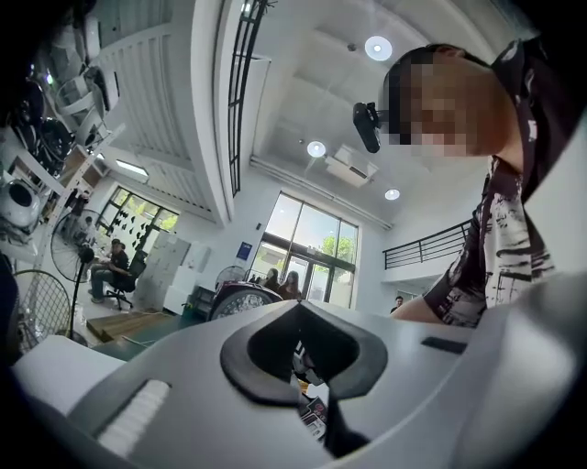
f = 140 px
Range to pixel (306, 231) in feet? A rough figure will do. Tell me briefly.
16 feet, roughly.
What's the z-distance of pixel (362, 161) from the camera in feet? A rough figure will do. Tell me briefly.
Its depth is about 12 feet.
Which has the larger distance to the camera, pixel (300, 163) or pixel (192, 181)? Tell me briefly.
Pixel (300, 163).
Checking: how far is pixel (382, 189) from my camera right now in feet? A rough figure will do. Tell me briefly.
Its depth is about 17 feet.
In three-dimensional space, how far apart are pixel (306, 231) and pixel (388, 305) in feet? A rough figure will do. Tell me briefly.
About 15 feet, straight-line.
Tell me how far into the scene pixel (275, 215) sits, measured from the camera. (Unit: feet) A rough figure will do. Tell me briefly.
Its depth is about 15 feet.
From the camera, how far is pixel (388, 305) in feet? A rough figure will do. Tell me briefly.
Somewhere near 15 feet.
